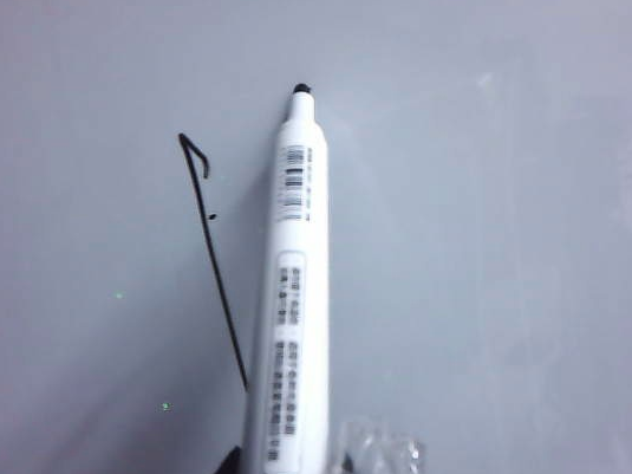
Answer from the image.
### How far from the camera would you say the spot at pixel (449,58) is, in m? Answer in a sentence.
The z-distance from the camera to the spot at pixel (449,58) is 0.167 meters.

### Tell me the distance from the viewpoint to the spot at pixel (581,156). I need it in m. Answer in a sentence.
Along the camera's viewing axis, the spot at pixel (581,156) is 0.163 meters out.

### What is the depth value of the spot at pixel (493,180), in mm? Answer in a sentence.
The spot at pixel (493,180) lies at roughly 164 millimeters from the camera.

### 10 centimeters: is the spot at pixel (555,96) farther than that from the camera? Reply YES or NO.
YES.

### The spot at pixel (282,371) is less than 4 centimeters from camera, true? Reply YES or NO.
NO.

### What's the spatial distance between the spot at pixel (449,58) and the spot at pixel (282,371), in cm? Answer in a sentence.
As the crow flies, the spot at pixel (449,58) to the spot at pixel (282,371) is 11.7 centimeters.

